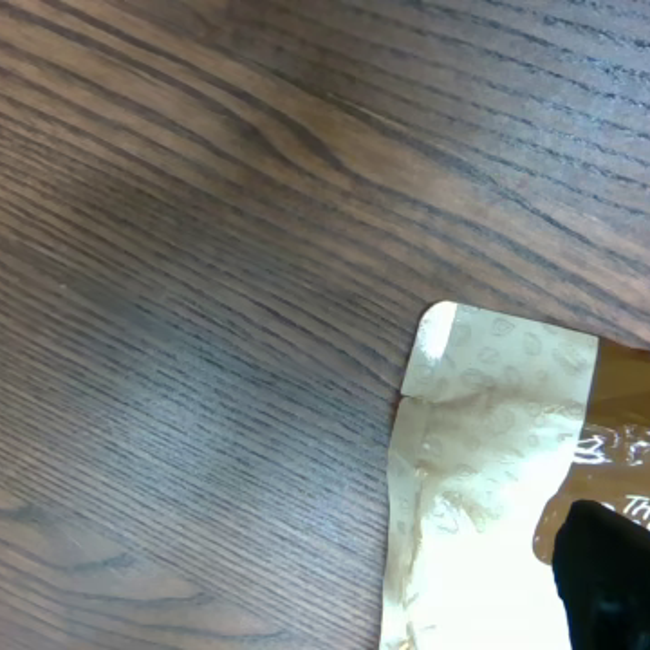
how far is the pinched packet in front of gripper along the direction its pointing
Answer: 0.061m
State whether the pinched packet appears left or right of the gripper.
Answer: right
